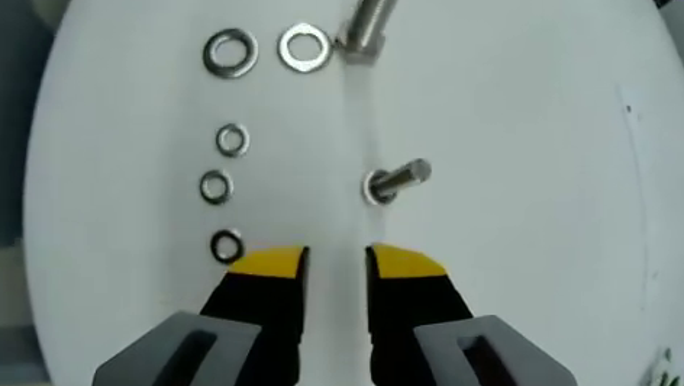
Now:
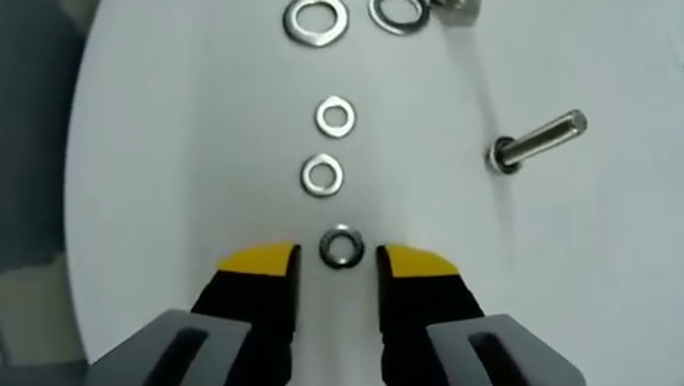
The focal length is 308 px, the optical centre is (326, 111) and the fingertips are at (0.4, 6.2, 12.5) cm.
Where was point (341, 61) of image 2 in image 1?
[246, 93]
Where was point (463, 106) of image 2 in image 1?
[347, 140]
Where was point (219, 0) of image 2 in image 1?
[158, 28]
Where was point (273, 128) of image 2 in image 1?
[184, 144]
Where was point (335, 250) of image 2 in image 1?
[221, 248]
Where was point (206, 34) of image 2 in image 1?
[144, 57]
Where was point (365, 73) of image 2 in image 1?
[266, 105]
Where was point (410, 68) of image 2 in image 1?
[306, 103]
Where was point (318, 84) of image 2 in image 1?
[224, 111]
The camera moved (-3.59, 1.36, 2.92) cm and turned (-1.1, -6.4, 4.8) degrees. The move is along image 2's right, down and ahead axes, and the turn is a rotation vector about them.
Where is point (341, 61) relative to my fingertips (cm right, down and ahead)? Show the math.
Match in image 1: (246, 93)
Lens distortion: small
With the camera's turn undone = (246, 93) rotated by (1.1, 6.4, -4.8) degrees = (280, 93)
Disparity in x = 280 - 341 = -61 px
Pixels from centre = 280 - 326 = -46 px
Depth = (focal length * move right - pixels from centre * move ahead) / disparity = (308 * (-3.59) - (-46) * 2.92) / (-61) = (-1105.72 - (-134.32)) / (-61) = -971.4 / (-61) = 15.9 cm
Right of the camera = (x - centre x) * depth / focal length = (341 - 326) * 15.9 / 308 = 0.8 cm
Down from the camera = (y - centre y) * depth / focal length = (61 - 111) * 15.9 / 308 = -2.6 cm
Offset = (right, down, depth) - fingertips = (0.8, -2.6, 15.9) - (0.4, 6.2, 12.5) = (0.4, -8.8, 3.4) cm
Between the fingers? no
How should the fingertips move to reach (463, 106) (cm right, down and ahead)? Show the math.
Match in image 1: (347, 140)
Lens distortion: too large to triangulate
Depth ~ 14.4 cm
Right of the camera ~ 6.9 cm
Down from the camera ~ -0.2 cm
Offset = (right, down, depth) - fingertips = (6.9, -0.2, 14.4) - (0.4, 6.2, 12.5) = (6.5, -6.4, 1.9) cm
Between the fingers? no
